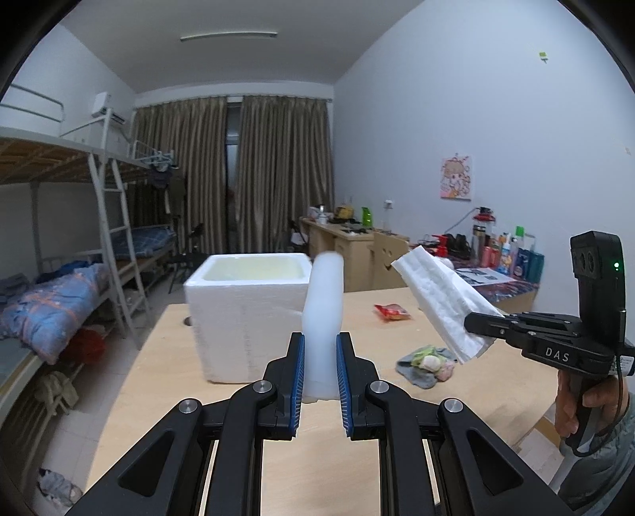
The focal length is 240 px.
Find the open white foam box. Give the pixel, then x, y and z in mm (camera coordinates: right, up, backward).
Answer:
(246,314), at (-90, -47, -294)

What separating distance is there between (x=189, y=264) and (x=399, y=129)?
2734 millimetres

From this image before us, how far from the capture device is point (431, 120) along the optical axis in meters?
1.46

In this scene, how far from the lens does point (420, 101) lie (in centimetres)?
150.5

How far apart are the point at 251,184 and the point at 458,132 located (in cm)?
288.0

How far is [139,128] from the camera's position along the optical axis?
2515 millimetres

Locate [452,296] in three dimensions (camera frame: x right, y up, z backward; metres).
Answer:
(0.122, -0.018, -0.199)

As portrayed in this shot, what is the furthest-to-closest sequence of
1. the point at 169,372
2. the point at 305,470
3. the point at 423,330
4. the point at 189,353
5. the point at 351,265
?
the point at 351,265, the point at 423,330, the point at 189,353, the point at 169,372, the point at 305,470

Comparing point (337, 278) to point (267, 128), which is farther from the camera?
point (267, 128)

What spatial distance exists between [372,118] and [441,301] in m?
2.81

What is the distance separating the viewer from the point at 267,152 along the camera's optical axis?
10.644 feet

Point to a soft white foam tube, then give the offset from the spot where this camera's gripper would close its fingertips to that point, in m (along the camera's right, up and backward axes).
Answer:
(322,318), offset (0.002, 0.013, 0.003)

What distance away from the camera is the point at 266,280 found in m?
0.30

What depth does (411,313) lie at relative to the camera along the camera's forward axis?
0.58 m

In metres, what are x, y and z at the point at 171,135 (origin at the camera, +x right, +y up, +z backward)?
(-2.227, 2.137, -2.741)

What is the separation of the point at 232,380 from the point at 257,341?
8.2 cm

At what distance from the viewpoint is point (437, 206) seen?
5.209 ft

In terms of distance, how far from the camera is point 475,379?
1.074 ft

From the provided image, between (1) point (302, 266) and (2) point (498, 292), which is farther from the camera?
(2) point (498, 292)
